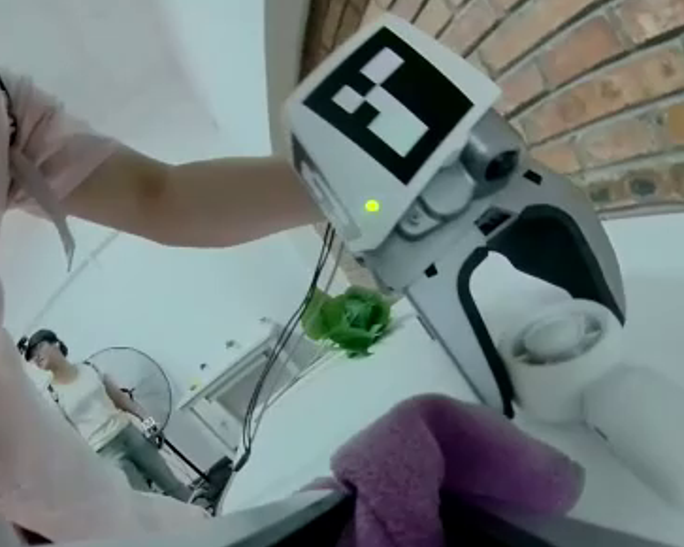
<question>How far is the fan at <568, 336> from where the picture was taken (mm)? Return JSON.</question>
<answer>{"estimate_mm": 115}</answer>
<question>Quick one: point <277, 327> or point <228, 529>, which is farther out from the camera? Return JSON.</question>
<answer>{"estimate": "point <277, 327>"}</answer>
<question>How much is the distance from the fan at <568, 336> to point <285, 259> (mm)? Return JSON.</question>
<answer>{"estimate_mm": 2278}</answer>
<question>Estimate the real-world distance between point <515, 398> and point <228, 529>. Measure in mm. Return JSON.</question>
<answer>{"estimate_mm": 141}</answer>
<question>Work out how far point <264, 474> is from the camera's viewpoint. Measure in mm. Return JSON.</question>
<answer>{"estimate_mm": 249}</answer>
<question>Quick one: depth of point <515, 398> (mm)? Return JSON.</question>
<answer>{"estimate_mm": 121}</answer>
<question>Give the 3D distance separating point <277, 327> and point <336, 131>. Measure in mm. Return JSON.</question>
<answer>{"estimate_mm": 2161}</answer>
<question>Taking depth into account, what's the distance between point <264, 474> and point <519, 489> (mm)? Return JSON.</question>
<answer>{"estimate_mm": 267}</answer>
